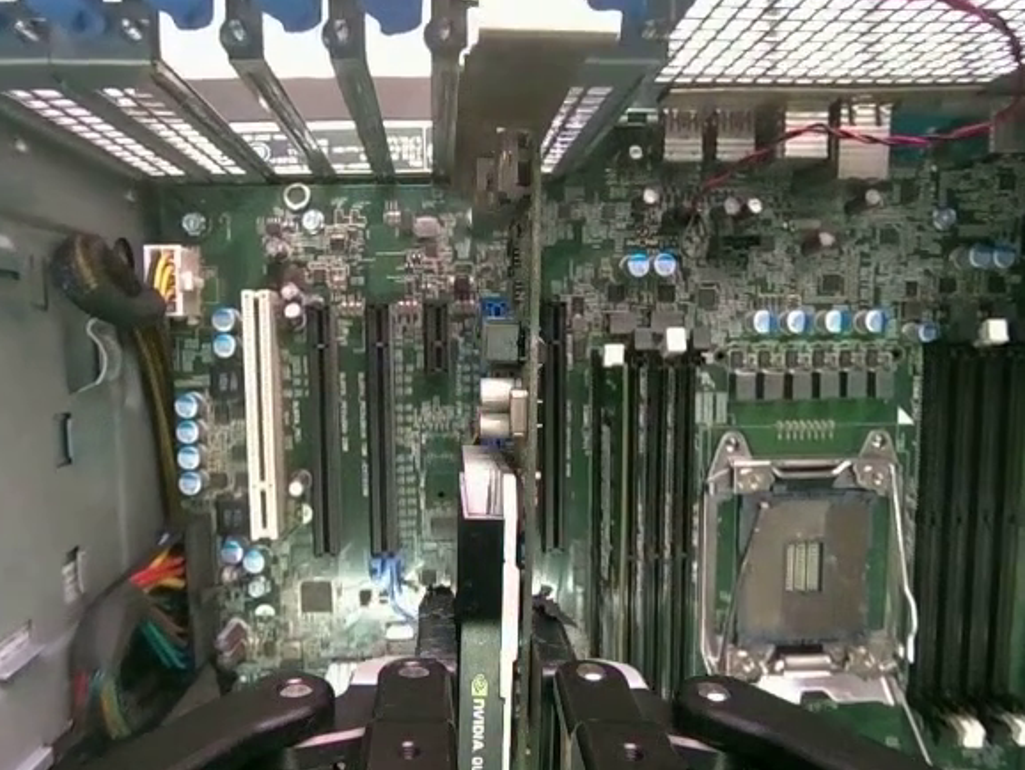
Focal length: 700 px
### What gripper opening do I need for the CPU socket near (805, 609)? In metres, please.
~0.079 m

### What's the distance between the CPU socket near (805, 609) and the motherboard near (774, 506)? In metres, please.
~0.042 m

